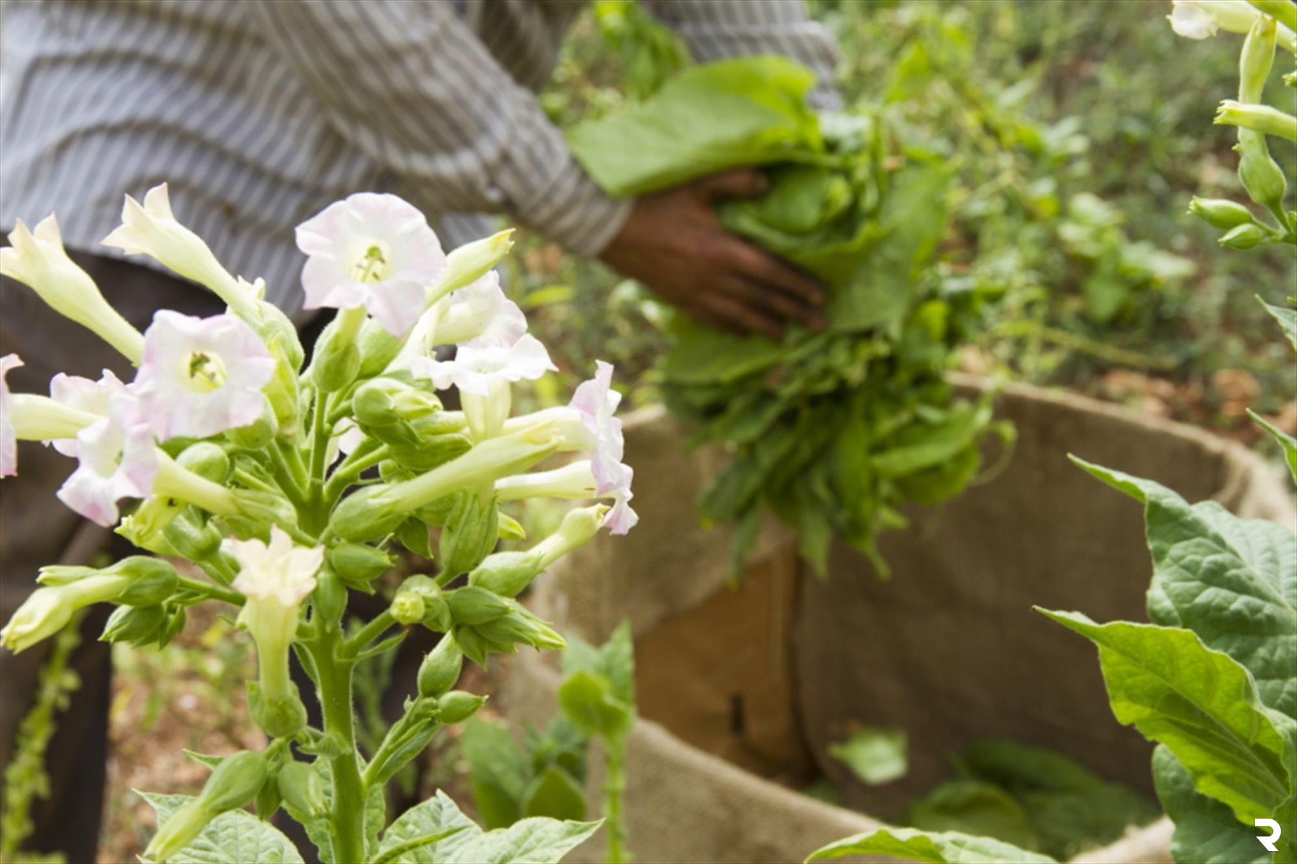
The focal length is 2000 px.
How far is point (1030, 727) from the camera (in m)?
2.134
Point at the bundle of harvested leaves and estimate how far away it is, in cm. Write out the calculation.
Location: (879, 306)
Edge pixels: (727, 61), (883, 575)
Size in pixels = √((883 - 727)² + (575 - 61)²) = 537 px
Actual size ≈ 46.1 cm
Depth = focal length · actual size / size in pixels = 2000 · 46.1 / 537 = 171.7 cm
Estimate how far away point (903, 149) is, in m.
1.723
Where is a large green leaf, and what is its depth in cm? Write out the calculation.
Location: (702, 126)
Edge pixels: (577, 159), (813, 84)
Size in pixels = √((813 - 577)² + (159 - 84)²) = 248 px
Actual size ≈ 20.5 cm
Depth = focal length · actual size / size in pixels = 2000 · 20.5 / 248 = 165.3 cm
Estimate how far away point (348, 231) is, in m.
0.921
